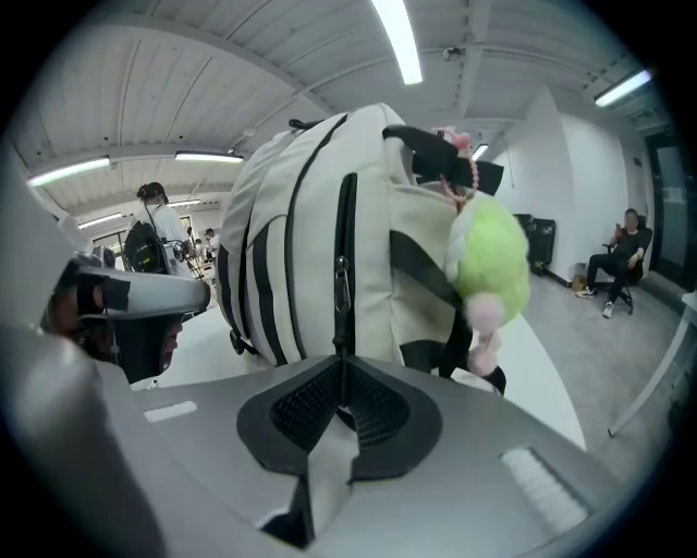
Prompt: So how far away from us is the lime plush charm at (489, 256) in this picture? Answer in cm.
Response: Somewhere near 7 cm.

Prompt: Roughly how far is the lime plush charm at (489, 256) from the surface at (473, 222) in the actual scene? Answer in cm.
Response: Straight line: 2 cm.

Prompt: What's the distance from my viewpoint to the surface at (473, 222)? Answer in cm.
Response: The camera is 8 cm from the surface at (473, 222).

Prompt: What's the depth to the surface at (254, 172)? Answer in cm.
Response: Looks like 20 cm.

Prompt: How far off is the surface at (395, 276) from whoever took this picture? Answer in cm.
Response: Roughly 11 cm from the viewpoint.

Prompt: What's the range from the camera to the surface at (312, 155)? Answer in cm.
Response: Somewhere near 16 cm.

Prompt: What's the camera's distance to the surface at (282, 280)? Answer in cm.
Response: Its depth is about 13 cm.

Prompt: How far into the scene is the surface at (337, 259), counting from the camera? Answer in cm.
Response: Maybe 11 cm.

